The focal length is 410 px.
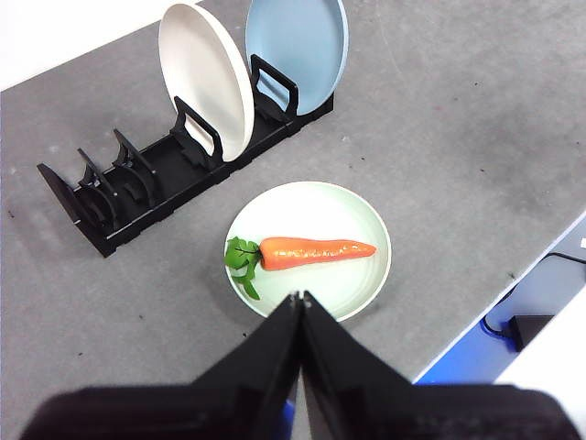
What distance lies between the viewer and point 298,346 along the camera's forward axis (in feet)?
0.373

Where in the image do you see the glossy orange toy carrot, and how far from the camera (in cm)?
[316,252], 49.9 cm

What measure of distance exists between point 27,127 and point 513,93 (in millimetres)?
782

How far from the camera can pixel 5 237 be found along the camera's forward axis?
0.559 meters

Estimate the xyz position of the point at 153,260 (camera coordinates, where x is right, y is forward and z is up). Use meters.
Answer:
(-0.187, 0.532, -0.051)

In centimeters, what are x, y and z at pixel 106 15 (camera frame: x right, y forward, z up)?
(-35.7, 77.1, 37.9)

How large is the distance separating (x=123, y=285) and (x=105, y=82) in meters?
0.409

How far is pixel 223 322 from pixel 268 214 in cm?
14.9

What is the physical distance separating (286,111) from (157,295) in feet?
1.061

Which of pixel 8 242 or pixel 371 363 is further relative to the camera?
pixel 8 242

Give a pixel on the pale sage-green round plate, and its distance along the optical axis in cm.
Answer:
[366,287], 48.5 cm

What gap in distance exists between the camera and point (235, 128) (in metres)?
0.557

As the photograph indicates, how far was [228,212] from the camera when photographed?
1.864ft

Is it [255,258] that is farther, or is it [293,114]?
[293,114]

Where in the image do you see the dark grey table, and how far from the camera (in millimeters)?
[475, 137], 621 millimeters

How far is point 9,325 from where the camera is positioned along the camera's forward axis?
1.610 feet

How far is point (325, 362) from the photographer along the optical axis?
0.284ft

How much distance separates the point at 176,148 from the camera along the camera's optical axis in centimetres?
62.7

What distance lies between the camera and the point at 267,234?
535 millimetres

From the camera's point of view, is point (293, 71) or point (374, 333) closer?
point (374, 333)
